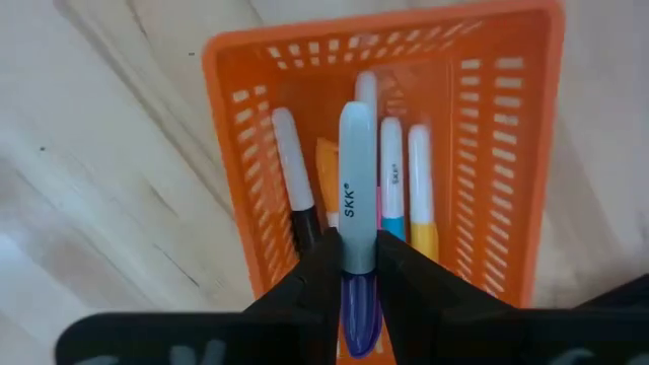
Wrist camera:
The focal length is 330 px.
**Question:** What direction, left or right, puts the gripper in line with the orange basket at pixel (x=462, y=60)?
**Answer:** Right, no doubt.

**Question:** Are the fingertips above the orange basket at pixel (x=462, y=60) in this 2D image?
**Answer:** No.

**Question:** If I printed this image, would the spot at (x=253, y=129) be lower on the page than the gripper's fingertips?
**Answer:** No.

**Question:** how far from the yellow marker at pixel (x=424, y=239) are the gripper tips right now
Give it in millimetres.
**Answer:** 79 mm away.

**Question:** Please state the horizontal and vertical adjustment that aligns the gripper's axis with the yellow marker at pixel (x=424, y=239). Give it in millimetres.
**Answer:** Move the gripper 42 mm right and 33 mm down.

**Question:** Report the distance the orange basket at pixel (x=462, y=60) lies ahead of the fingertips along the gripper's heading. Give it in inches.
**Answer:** 2.4 in in the pointing direction.

